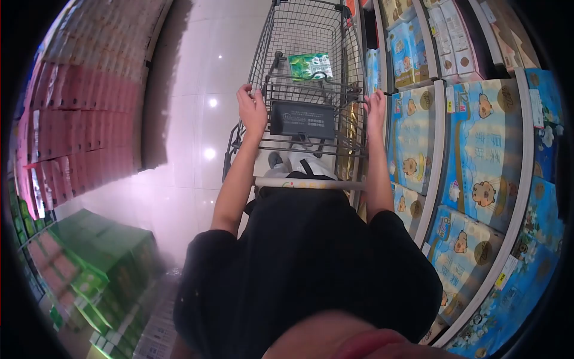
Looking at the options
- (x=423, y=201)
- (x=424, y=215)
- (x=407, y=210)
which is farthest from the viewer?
(x=407, y=210)

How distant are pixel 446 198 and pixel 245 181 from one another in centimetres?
65.4

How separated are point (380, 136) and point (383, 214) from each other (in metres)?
0.23

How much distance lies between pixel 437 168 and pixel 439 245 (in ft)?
0.88

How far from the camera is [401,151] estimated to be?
0.70 meters

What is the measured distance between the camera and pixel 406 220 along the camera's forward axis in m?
0.67

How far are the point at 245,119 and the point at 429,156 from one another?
2.098ft

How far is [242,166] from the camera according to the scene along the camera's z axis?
0.45 m

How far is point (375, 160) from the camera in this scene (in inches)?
17.73

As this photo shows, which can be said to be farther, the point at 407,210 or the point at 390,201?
the point at 407,210

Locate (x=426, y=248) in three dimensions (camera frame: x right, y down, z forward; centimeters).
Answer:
(49.6, 25.6, 48.9)

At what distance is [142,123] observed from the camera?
1201mm

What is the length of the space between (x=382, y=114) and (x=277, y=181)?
363 mm

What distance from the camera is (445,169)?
45.3 centimetres

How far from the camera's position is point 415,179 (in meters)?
0.61

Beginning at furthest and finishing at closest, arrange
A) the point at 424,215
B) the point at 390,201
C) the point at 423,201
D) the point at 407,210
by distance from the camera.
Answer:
the point at 407,210 > the point at 423,201 > the point at 424,215 > the point at 390,201

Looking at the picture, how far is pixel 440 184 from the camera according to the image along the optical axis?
46.1 cm

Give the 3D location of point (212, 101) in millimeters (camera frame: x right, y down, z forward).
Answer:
(-1632, -1614, 3447)

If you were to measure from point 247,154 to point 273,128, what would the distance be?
0.27 meters

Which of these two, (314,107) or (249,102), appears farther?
(314,107)

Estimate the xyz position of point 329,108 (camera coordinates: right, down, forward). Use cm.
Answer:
(16.8, -28.9, 71.8)

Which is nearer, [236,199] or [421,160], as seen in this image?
[236,199]

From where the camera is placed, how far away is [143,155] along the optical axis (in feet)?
4.09
